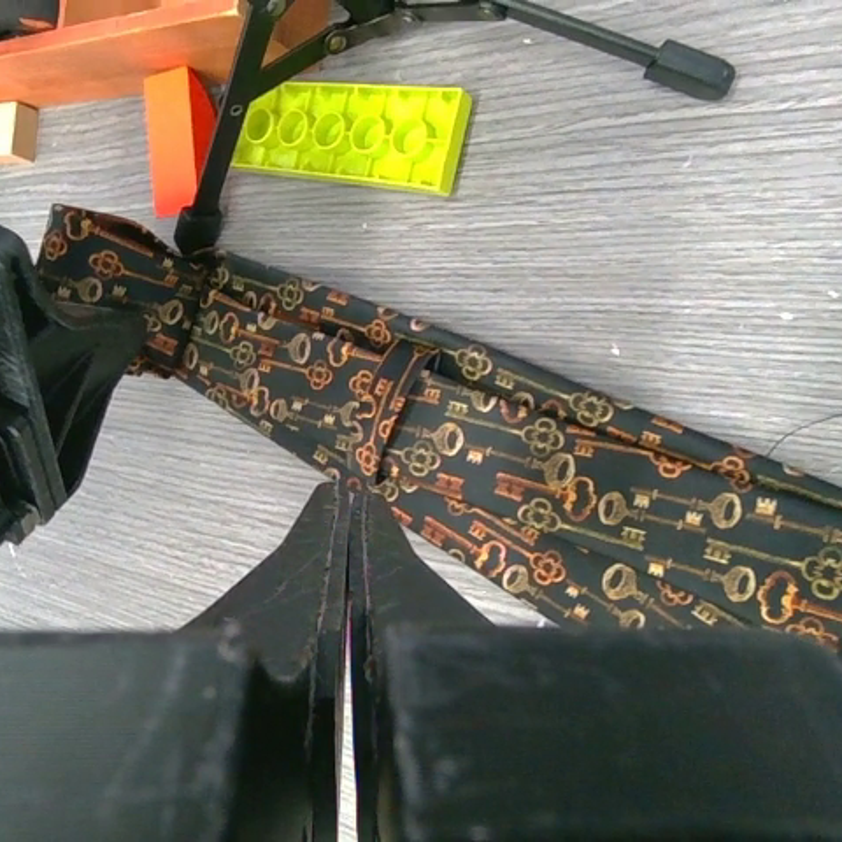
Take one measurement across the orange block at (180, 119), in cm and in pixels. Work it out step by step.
Actual size ≈ 5.2 cm
Edges: (177, 69), (186, 205)
Apparent size = √((186 − 177)² + (205 − 69)²) = 136 px
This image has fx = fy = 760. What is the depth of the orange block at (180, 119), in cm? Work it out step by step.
Distance = focal length × actual size / apparent size = 760 × 5.2 / 136 = 29.1 cm
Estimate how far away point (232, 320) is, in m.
0.284
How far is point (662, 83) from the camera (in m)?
0.209
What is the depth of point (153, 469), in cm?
32.4
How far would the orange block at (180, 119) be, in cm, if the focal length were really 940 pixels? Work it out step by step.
Distance = focal length × actual size / apparent size = 940 × 5.2 / 136 = 35.9 cm
